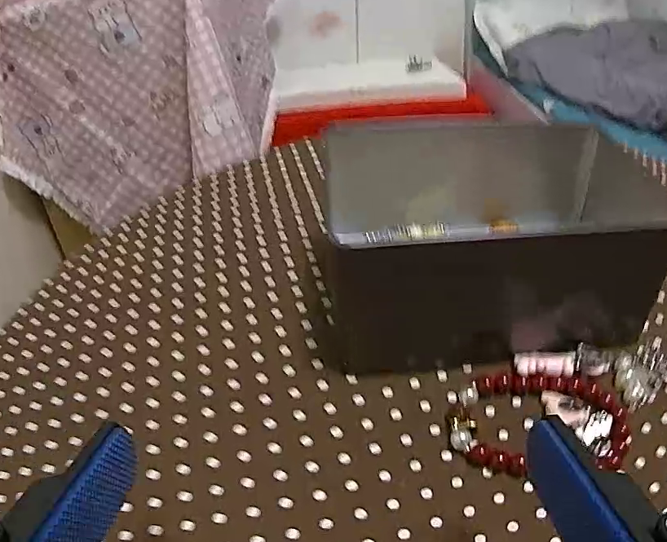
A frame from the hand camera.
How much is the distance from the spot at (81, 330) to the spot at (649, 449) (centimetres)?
Around 26.2 centimetres, point to point.

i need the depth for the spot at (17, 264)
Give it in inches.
Estimated at 35.7 inches.

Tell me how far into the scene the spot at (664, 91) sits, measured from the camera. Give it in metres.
Somewhere near 0.958 metres.

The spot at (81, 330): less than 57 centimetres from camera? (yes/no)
yes

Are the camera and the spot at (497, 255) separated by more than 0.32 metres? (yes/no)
no

